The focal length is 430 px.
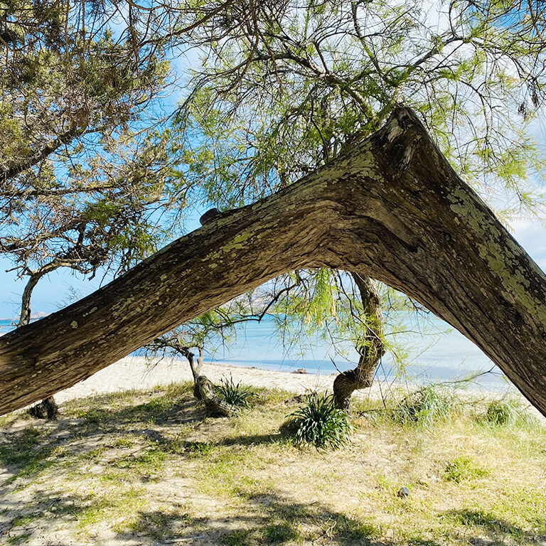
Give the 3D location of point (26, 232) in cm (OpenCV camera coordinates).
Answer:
(-281, -46, 492)

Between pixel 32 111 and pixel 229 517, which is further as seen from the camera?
pixel 32 111

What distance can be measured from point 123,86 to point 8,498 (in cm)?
375

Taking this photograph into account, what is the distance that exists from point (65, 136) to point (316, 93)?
225cm

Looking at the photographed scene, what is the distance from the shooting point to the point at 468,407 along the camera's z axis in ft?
19.2

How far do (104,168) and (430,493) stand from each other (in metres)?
4.70

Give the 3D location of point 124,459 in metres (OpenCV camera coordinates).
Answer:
(-1.64, 2.06, 4.76)

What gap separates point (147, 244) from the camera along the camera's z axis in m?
4.91

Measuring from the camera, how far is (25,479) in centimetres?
432

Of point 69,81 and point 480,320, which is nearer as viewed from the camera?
point 480,320

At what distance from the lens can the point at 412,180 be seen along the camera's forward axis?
49.2 inches

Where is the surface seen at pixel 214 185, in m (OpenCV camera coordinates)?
(-0.58, -0.86, 4.27)

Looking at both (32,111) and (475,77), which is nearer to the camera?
(475,77)

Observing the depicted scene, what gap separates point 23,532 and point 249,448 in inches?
91.3

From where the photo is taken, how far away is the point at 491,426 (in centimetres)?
526

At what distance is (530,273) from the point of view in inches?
45.4

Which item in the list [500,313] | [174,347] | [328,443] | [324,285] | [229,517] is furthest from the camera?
[174,347]

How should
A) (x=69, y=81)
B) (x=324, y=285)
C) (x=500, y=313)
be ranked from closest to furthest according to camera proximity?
1. (x=500, y=313)
2. (x=69, y=81)
3. (x=324, y=285)

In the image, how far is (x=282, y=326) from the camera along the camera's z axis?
4965mm

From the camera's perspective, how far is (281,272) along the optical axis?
1.43 m

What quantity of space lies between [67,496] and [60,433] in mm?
2049

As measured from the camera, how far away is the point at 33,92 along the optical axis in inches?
143

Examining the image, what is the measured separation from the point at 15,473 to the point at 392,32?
5.49m
